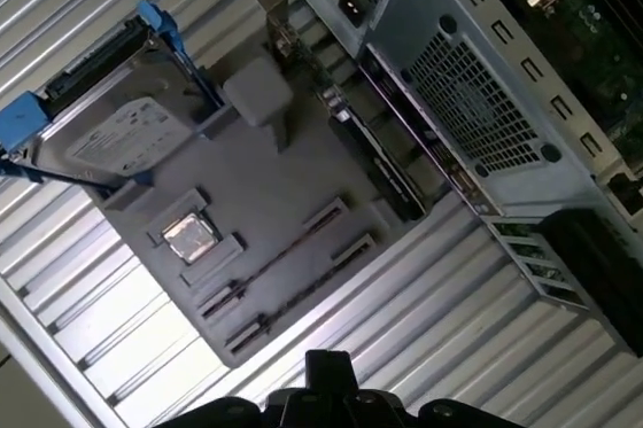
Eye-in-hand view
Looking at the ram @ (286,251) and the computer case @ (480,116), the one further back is the ram.
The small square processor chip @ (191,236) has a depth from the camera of 14 in.
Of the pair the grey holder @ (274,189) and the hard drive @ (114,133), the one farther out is the grey holder.
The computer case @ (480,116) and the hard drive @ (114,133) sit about 8 in from each other.
